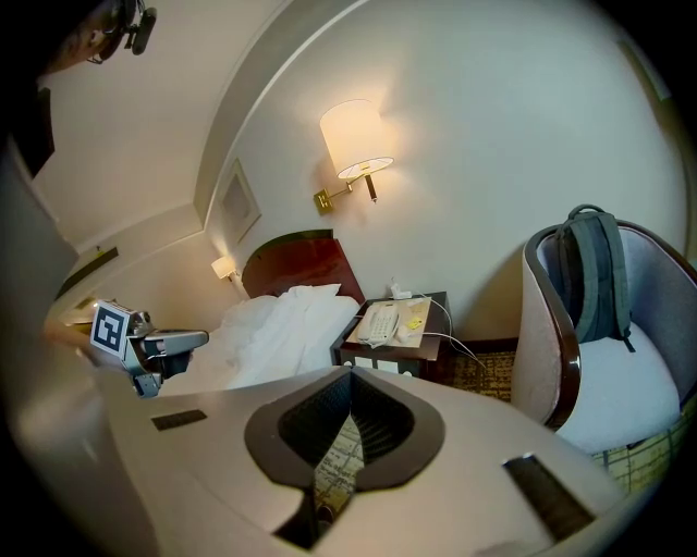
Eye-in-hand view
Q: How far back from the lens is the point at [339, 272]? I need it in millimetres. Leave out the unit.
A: 1125
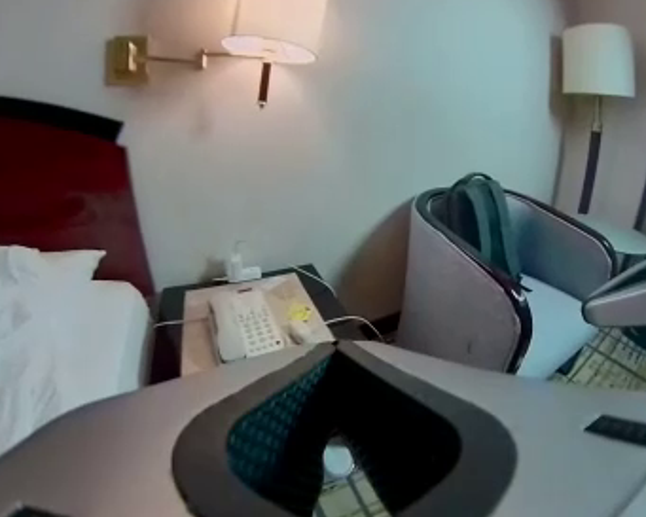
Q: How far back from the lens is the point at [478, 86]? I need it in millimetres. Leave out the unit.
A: 1024
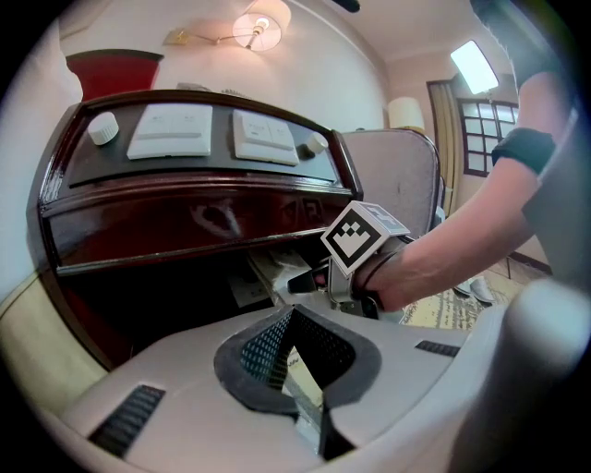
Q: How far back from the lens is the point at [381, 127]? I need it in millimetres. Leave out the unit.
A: 1273
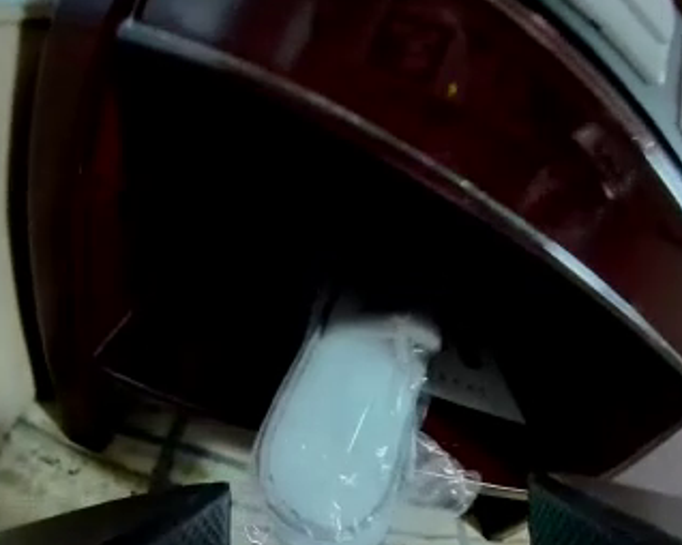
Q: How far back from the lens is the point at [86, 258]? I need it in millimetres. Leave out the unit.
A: 147
